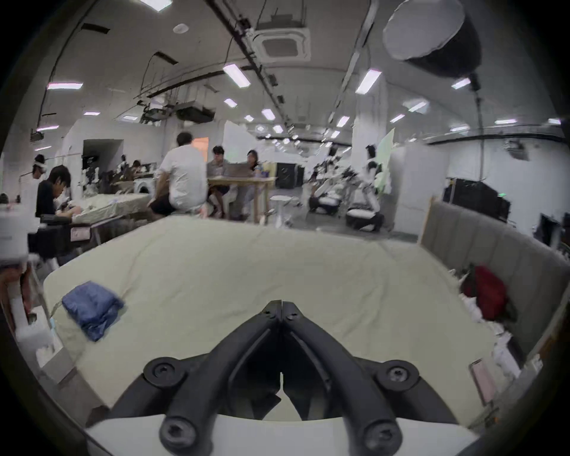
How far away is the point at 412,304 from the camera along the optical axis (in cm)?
44.1

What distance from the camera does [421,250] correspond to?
901 millimetres

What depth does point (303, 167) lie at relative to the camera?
7467mm

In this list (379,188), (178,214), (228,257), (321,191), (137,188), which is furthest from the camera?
(321,191)

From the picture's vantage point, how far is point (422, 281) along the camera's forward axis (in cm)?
56.4

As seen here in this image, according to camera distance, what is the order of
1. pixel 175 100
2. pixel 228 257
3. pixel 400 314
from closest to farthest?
1. pixel 400 314
2. pixel 228 257
3. pixel 175 100

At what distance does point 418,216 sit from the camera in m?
2.49

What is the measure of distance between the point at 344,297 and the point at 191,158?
5.703 ft

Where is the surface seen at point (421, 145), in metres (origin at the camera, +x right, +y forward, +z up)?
(2.435, 2.130, 1.469)

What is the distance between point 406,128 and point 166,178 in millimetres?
8540

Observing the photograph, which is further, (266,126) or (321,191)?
(266,126)

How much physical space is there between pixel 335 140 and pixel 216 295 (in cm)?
791.4

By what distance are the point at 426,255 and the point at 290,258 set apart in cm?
87.9

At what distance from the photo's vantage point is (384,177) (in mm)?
3050

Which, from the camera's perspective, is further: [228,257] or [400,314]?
[228,257]

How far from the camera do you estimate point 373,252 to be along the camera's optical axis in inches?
33.61

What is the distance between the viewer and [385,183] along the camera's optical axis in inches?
119.65

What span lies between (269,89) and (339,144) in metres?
3.86

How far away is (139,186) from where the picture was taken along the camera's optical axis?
6.657 feet

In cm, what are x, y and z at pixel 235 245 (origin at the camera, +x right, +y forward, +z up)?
(-24.5, 80.9, -8.3)

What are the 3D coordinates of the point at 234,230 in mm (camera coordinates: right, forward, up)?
(-310, 1000, -16)

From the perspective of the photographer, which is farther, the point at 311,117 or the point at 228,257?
the point at 311,117

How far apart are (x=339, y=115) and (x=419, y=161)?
535.3 cm
